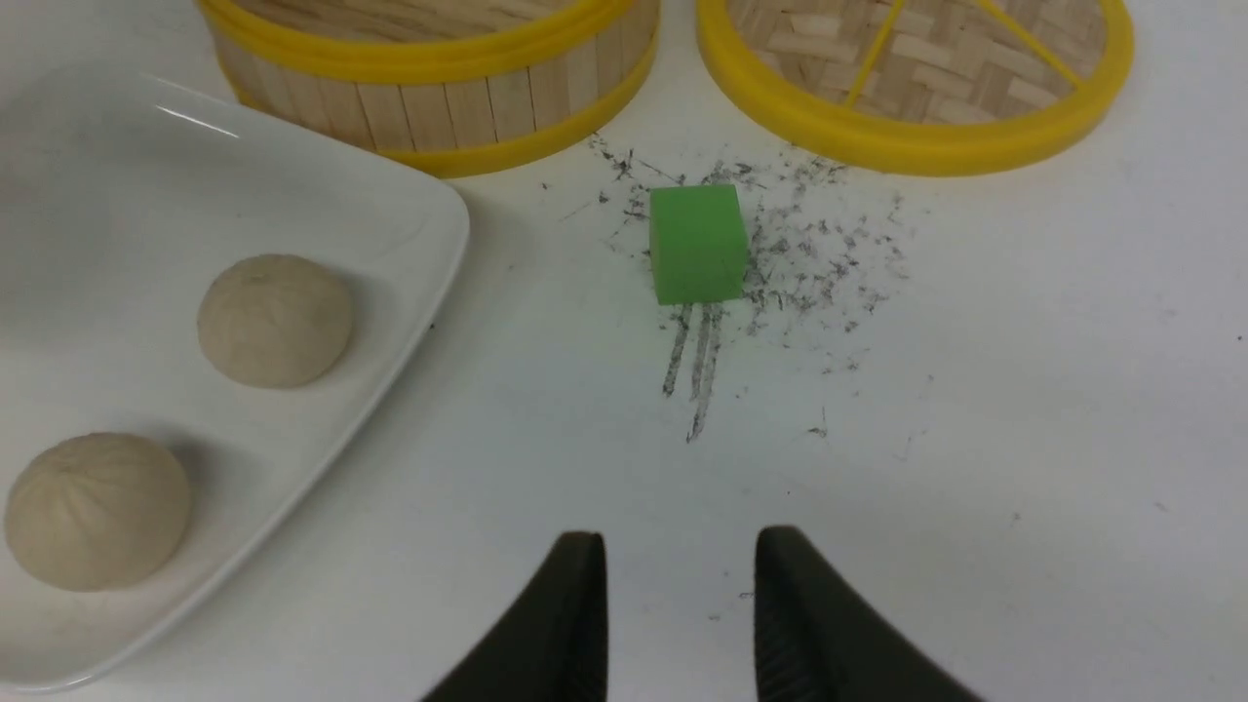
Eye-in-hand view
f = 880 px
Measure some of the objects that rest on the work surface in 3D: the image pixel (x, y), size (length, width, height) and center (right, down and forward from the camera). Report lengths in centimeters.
green block: [698, 238]; [3.6, 3.4, 3.5]; [2.8, -4.0, 35.8] cm

